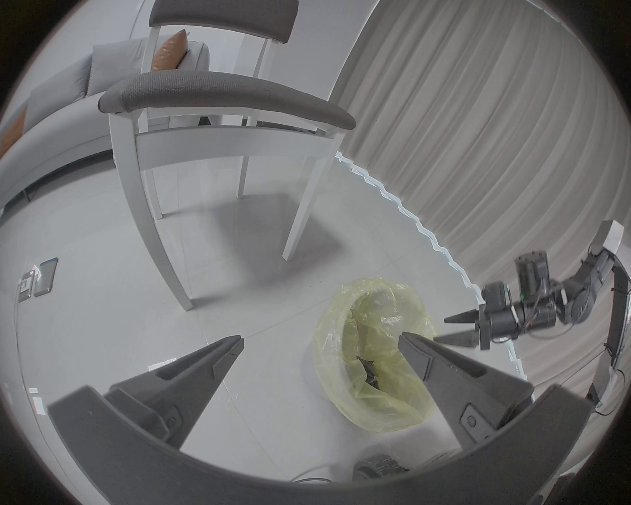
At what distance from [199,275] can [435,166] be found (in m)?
1.546

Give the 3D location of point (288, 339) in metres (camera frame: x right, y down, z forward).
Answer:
(-0.074, 0.222, 0.406)

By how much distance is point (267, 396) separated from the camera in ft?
0.987

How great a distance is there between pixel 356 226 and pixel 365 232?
0.197ft

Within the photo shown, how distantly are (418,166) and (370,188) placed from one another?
17.63 inches

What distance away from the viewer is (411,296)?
11.97 inches

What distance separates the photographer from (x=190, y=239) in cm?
47.3

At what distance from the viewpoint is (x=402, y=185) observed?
132.0 centimetres

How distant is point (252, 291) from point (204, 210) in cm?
38.7

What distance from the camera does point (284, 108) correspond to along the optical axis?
169 mm

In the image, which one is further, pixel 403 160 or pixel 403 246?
pixel 403 160

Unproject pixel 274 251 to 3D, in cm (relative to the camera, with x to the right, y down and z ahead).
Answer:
(-14.5, -0.5, 57.3)

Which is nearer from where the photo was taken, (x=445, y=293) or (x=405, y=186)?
(x=445, y=293)

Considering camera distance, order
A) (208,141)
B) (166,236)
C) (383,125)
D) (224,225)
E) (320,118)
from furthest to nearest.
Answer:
(383,125) → (224,225) → (166,236) → (320,118) → (208,141)

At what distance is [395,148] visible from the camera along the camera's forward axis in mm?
1255

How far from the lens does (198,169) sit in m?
0.718

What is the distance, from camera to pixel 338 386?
0.175 meters

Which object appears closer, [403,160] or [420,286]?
[420,286]

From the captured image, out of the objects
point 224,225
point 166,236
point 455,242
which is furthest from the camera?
point 455,242

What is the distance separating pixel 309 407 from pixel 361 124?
6.508 feet

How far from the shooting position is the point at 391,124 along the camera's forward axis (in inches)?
47.91

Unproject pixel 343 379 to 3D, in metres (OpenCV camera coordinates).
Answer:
(0.032, 0.154, 0.178)

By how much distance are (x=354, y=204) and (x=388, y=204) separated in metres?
0.458
